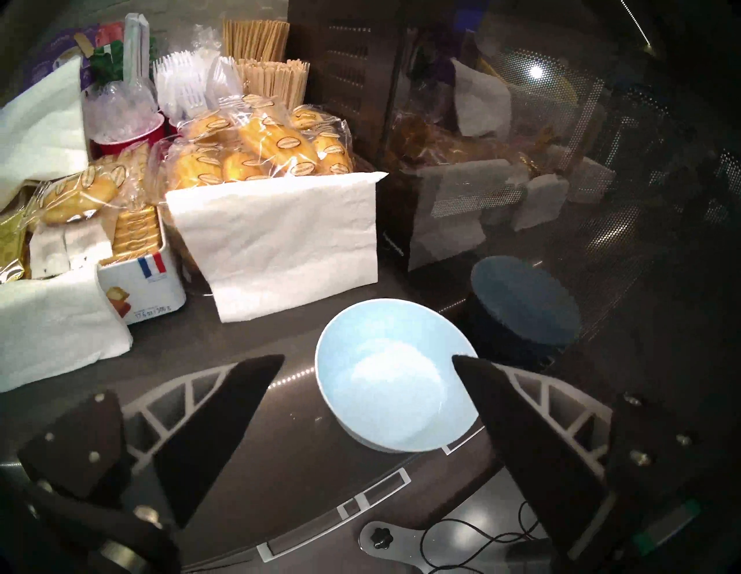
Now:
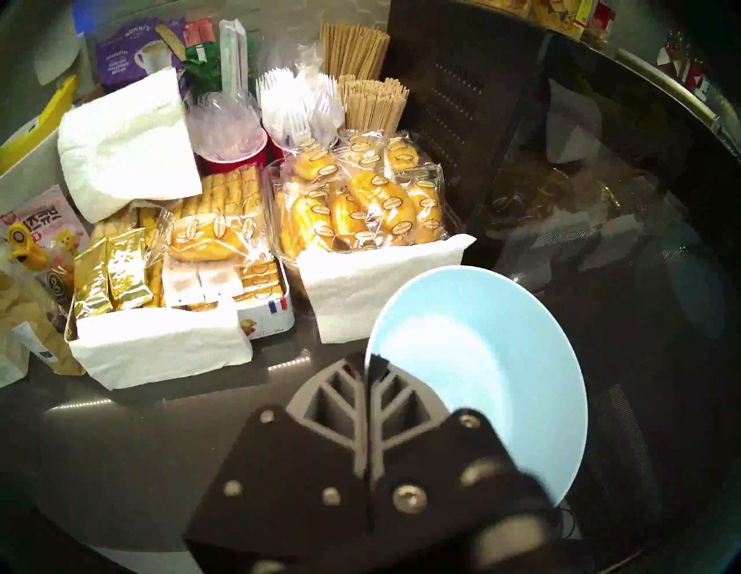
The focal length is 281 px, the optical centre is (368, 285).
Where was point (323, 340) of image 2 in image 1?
[222, 319]
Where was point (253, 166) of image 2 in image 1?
[144, 142]
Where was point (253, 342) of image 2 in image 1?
[131, 326]
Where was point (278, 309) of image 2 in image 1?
[154, 271]
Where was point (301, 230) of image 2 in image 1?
[182, 179]
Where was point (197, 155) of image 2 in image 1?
[89, 138]
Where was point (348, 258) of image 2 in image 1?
[231, 187]
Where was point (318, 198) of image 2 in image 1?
[207, 152]
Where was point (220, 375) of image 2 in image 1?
[95, 371]
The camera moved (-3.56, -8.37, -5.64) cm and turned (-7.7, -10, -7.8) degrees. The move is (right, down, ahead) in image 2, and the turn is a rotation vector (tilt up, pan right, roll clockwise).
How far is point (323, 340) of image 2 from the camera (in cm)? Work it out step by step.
Same point in image 1: (222, 319)
Lens distortion: small
Without the rotation = (222, 319) rotated by (7.7, 10, 7.8) degrees = (279, 265)
Disparity in y = 265 - 340 = -75 px
Pixels from centre = 265 - 285 = -20 px
Depth = (focal length × move down - pixels from centre × move ahead) / disparity = (281 × (-8.37) - (-20) × (-5.64)) / (-75) = (-2351.97 - 112.8) / (-75) = -2464.77 / (-75) = 32.9 cm
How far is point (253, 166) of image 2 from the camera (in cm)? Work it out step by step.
Same point in image 1: (144, 142)
Lens distortion: too large to triangulate
Estimated depth ≈ 35.6 cm
